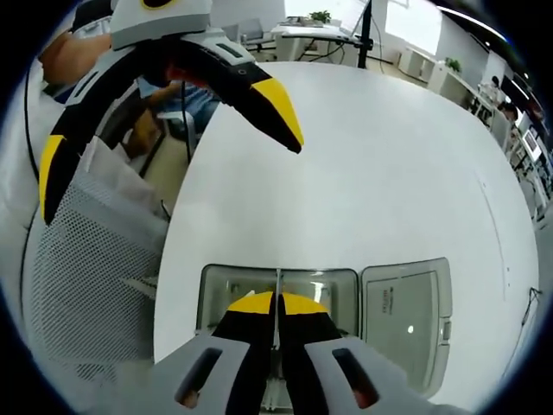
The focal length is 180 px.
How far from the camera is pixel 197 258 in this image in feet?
0.58

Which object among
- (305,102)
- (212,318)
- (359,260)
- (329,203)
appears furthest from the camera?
(305,102)

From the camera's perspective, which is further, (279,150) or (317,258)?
(279,150)

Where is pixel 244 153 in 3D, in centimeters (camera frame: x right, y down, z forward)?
(-4.5, -8.1, 24.3)

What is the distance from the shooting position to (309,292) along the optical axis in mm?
151

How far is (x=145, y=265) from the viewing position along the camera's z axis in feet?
0.55

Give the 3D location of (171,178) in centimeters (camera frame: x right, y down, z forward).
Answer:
(-81.9, -26.0, 123.9)

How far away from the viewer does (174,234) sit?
7.49 inches

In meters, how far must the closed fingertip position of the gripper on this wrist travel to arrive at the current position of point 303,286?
0.03

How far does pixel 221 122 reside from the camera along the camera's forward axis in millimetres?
288

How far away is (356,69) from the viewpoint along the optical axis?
428 millimetres

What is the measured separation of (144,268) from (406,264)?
0.893 ft

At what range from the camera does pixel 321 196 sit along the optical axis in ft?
0.67

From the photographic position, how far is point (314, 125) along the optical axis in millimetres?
266

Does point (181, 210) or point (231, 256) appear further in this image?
point (181, 210)

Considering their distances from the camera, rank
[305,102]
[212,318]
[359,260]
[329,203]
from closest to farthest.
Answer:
[212,318] → [359,260] → [329,203] → [305,102]

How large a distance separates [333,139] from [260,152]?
111 millimetres

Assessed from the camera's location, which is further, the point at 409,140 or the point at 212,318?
the point at 409,140

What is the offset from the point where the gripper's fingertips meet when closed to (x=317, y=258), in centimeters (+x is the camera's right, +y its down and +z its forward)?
(3.5, -1.7, 4.5)

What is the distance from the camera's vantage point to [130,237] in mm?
154

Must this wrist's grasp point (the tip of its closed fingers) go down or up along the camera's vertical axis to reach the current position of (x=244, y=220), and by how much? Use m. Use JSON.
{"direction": "up", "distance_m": 0.052}

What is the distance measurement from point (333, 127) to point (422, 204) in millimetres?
180

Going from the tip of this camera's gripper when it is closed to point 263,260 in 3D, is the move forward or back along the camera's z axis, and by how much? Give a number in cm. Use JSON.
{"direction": "forward", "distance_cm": 4.7}

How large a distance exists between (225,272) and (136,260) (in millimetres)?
127

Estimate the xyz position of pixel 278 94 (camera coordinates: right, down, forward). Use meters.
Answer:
(0.001, -0.068, 0.090)

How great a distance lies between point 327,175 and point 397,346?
0.674 feet

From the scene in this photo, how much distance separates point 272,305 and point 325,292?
7.8 cm
